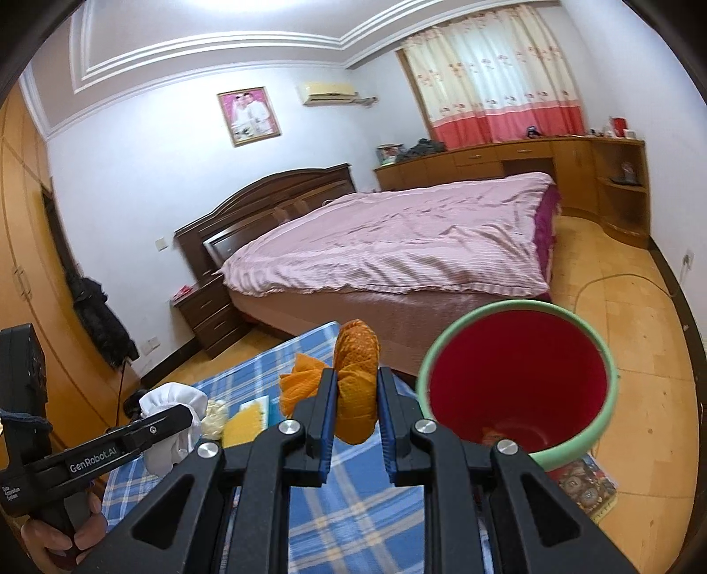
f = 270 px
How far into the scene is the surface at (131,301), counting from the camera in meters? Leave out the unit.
1.62
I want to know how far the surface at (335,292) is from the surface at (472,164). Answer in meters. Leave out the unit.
2.46
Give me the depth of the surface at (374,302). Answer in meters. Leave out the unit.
0.86
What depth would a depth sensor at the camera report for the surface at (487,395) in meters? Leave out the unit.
0.39
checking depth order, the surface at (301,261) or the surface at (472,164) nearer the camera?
surface at (301,261)
